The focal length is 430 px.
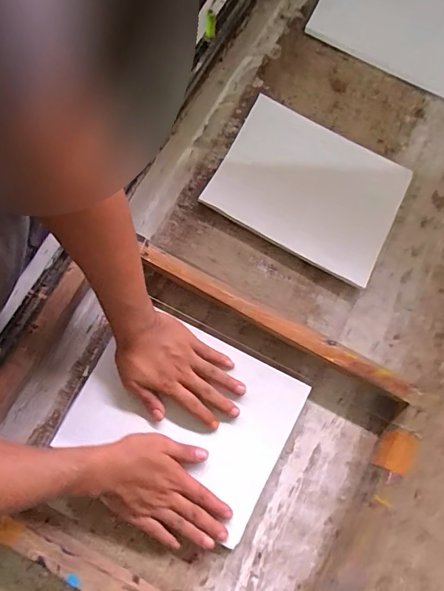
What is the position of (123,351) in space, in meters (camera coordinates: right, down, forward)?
(-0.124, 0.071, 0.541)

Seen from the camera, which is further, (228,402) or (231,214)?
(231,214)

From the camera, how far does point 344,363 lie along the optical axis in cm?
55.9

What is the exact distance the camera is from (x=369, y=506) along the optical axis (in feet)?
1.715

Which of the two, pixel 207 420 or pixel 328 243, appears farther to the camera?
pixel 328 243

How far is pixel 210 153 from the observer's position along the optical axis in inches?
25.98

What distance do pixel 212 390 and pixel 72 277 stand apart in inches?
9.35

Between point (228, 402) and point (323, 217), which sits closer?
point (228, 402)

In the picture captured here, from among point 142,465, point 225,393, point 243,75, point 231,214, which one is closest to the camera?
point 142,465

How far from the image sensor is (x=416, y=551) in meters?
0.550

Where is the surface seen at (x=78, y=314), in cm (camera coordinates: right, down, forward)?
(-19.7, 2.6, 59.0)

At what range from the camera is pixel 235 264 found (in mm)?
625

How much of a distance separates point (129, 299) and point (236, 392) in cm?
19.0

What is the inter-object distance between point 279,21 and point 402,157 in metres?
0.301

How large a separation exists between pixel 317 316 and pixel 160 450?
28.0 centimetres

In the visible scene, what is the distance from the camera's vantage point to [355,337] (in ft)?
2.005

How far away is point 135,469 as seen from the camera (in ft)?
1.663

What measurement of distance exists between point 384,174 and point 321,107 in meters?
0.154

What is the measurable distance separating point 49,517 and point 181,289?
0.334 meters

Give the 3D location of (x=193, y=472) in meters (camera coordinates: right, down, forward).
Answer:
(-0.035, 0.222, 0.537)

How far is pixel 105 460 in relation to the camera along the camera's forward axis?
49.3cm

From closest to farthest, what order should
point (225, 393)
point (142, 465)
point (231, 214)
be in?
point (142, 465) → point (225, 393) → point (231, 214)

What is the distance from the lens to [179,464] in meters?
0.531
